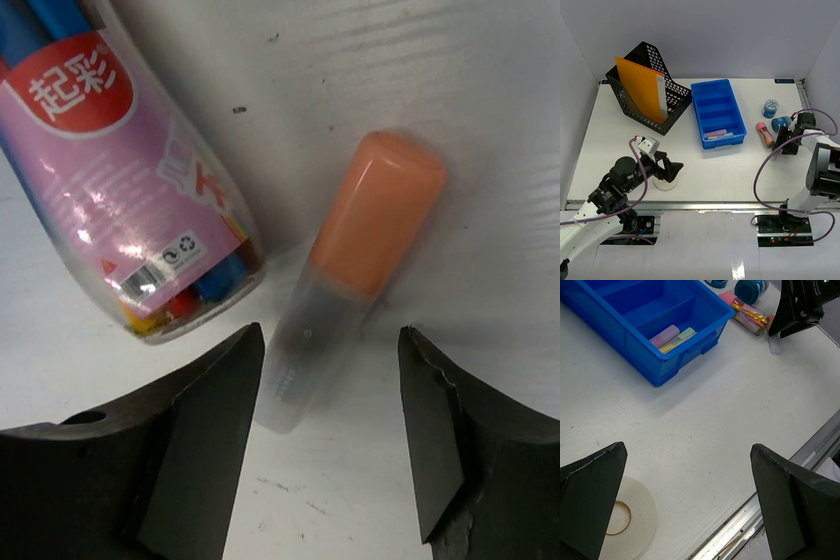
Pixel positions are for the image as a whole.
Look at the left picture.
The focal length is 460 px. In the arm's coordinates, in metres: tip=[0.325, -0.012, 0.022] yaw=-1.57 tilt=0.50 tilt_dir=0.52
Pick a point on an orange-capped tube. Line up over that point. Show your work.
Orange-capped tube: pixel (349, 269)
Where the gripper would land: (330, 337)
Offset right in the picture ≈ 0.008 m
Offset up in the picture ≈ 0.029 m
Picture right, in the arm's axes = (cos(yaw), sin(yaw)) = (cos(-1.57), sin(-1.57)) = (0.001, -1.000)
Picture up, in the arm's axes = (-sin(yaw), cos(yaw)) = (1.000, 0.001)
Move = offset right × picture right + offset up × picture up = 0.008 × (0.001, -1.000) + 0.029 × (1.000, 0.001) = (0.029, -0.008) m
New position = tip + move = (0.325, -0.012) + (0.029, -0.008) = (0.354, -0.020) m
Length of the move = √(0.029² + (-0.008)²) = 0.030 m
Lined up already (within 0.02 m)? 0.030 ≥ 0.02, so no
